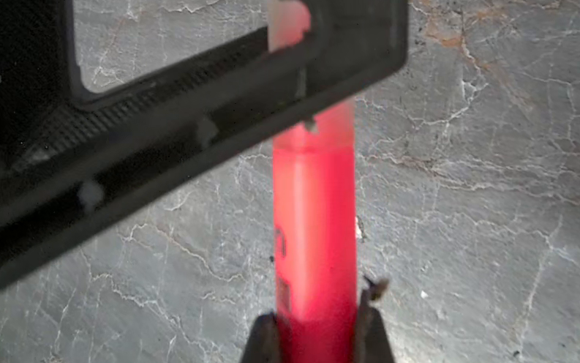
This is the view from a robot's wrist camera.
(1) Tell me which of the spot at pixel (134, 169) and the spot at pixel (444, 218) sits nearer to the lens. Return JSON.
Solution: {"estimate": "spot at pixel (134, 169)"}
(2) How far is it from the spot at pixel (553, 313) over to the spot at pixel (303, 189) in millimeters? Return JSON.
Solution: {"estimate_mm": 134}
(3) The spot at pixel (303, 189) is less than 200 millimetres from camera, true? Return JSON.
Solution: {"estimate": true}
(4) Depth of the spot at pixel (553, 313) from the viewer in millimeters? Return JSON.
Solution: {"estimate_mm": 181}
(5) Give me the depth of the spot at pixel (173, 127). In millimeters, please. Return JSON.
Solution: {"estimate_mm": 65}
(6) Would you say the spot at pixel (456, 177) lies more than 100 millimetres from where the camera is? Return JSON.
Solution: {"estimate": true}
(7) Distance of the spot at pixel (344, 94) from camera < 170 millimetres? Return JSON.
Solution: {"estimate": true}
